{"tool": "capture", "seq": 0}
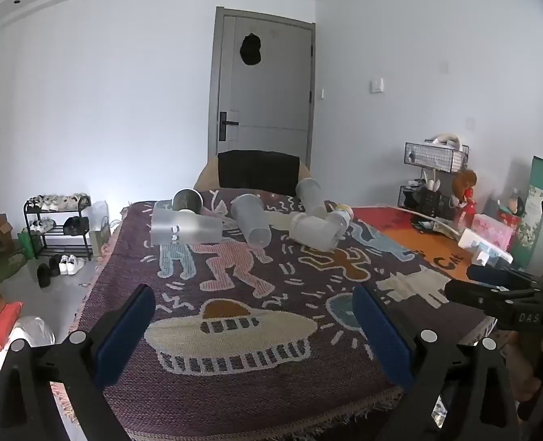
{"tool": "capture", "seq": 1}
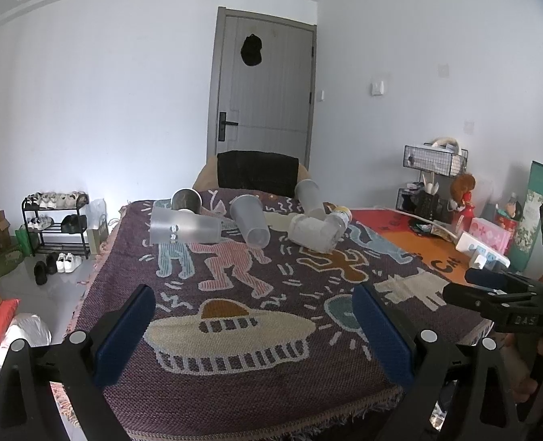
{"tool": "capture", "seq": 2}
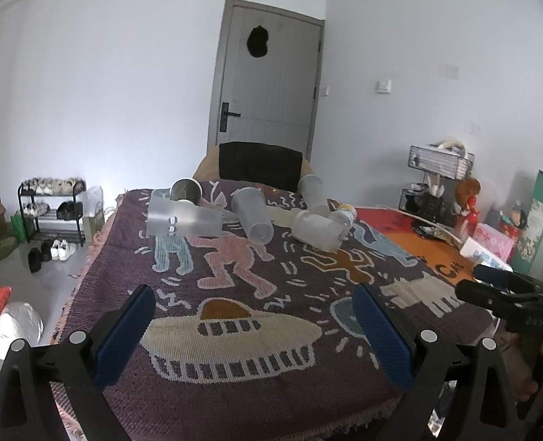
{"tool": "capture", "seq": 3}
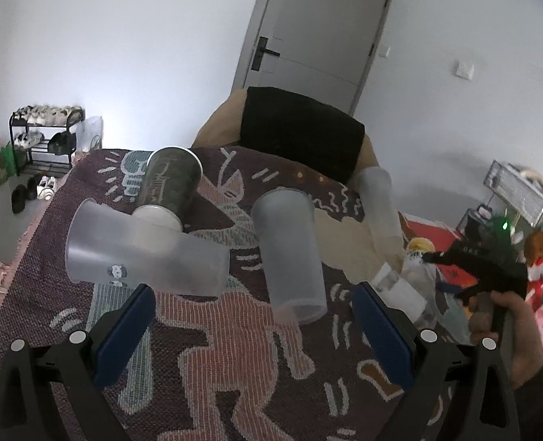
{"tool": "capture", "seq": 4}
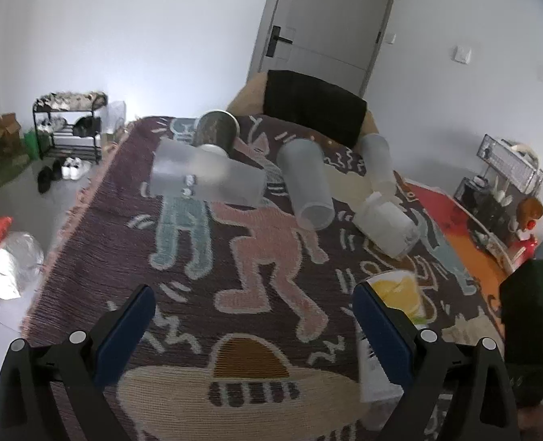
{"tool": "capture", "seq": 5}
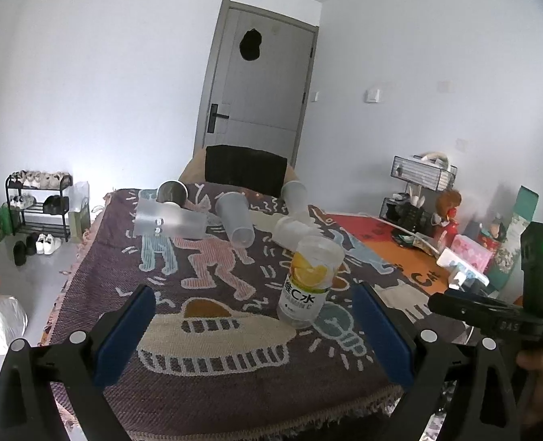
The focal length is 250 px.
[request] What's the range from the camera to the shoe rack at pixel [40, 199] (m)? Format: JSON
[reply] {"value_m": 1.39}
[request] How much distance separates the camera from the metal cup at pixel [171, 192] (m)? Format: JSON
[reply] {"value_m": 0.58}
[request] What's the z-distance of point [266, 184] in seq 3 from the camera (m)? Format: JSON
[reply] {"value_m": 0.46}
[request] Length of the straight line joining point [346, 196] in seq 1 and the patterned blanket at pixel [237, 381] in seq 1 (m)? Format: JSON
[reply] {"value_m": 1.58}
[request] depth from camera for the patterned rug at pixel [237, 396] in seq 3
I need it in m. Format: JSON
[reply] {"value_m": 0.17}
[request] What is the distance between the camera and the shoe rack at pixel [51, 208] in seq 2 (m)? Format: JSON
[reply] {"value_m": 1.50}
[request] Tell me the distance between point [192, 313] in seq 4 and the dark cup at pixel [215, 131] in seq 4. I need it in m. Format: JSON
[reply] {"value_m": 0.29}
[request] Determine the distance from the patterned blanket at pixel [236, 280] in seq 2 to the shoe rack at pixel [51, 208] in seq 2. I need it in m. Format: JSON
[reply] {"value_m": 2.14}
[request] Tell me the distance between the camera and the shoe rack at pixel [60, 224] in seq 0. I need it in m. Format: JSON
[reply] {"value_m": 1.57}
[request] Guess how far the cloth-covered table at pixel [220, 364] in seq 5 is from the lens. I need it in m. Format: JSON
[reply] {"value_m": 0.25}
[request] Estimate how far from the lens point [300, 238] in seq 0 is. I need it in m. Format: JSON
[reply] {"value_m": 0.55}
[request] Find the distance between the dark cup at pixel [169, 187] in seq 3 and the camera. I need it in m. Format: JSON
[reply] {"value_m": 0.27}
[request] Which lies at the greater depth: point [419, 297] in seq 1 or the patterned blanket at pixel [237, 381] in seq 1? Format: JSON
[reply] {"value": "point [419, 297] in seq 1"}
